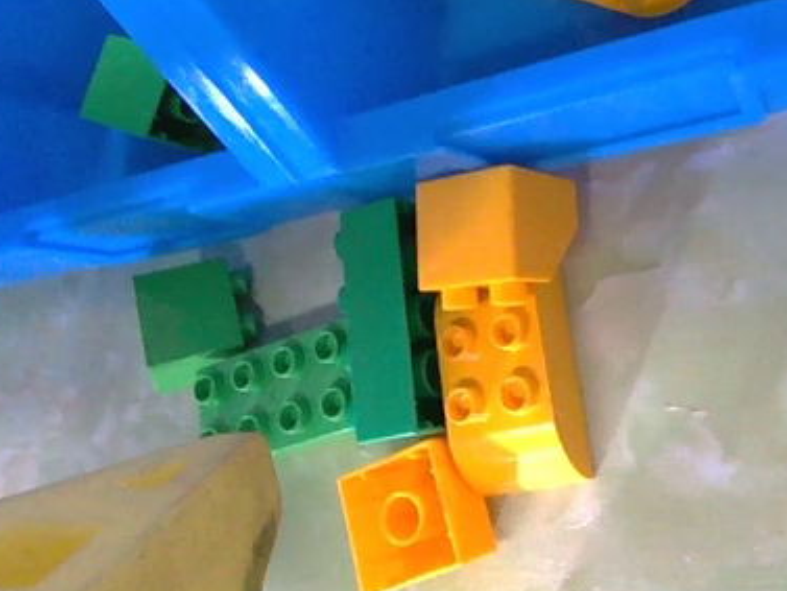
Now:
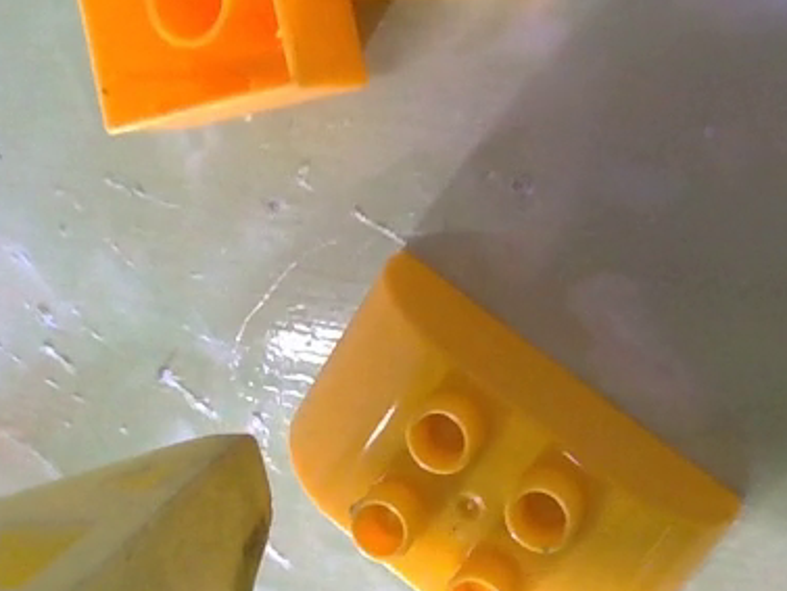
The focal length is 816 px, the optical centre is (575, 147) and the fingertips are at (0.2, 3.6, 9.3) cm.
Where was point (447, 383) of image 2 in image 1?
out of view
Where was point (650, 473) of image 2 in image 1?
out of view
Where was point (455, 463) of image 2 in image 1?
out of view
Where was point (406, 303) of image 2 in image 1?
out of view
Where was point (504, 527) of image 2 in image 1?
out of view
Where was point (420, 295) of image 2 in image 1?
out of view
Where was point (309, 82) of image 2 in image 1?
[466, 560]
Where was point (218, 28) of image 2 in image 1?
[417, 533]
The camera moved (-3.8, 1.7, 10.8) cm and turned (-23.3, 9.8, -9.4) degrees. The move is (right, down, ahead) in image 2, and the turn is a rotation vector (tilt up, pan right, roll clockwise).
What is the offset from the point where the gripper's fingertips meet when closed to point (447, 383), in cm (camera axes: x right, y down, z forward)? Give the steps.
Match in image 1: out of view, so can't triangulate
Depth ≈ 10.7 cm
Right of the camera = (x − centre x) × depth / focal length = (447 − 575) × 10.7 / 816 = -1.7 cm
Down from the camera = (y − centre y) × depth / focal length = (383 − 147) × 10.7 / 816 = 3.1 cm
Offset = (right, down, depth) − fingertips = (-1.7, 3.1, 10.7) − (0.2, 3.6, 9.3) = (-1.9, -0.5, 1.4) cm
If I closed now, would that point be between the fingertips? no
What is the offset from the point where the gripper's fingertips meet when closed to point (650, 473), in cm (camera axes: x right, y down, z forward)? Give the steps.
Match in image 1: out of view, so can't triangulate
Depth ≈ 11.0 cm
Right of the camera = (x − centre x) × depth / focal length = (650 − 575) × 11.0 / 816 = 1.0 cm
Down from the camera = (y − centre y) × depth / focal length = (473 − 147) × 11.0 / 816 = 4.4 cm
Offset = (right, down, depth) − fingertips = (1.0, 4.4, 11.0) − (0.2, 3.6, 9.3) = (0.8, 0.8, 1.7) cm
If I closed now, would that point be between the fingertips? maybe
